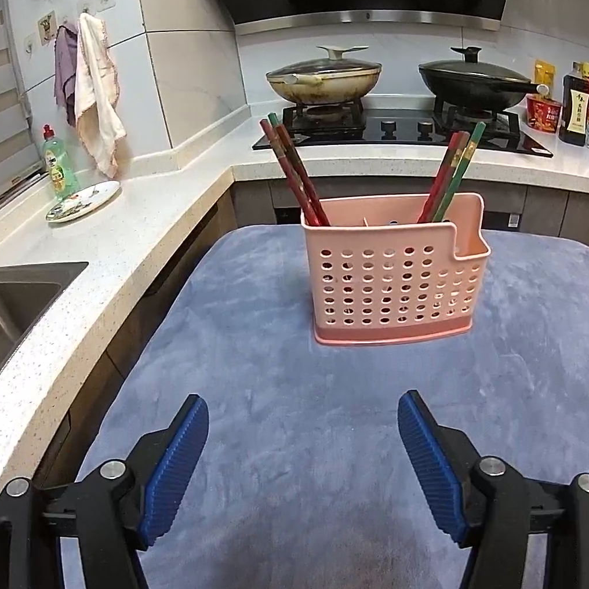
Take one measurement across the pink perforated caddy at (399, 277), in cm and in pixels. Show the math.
Actual size ≈ 15.9 cm
Opposite edges: (393, 195), (404, 342)
Size in pixels = √((404 − 393)² + (342 − 195)²) = 147 px
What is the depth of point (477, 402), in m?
0.313
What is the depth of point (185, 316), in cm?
45.7
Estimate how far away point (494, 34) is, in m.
0.832
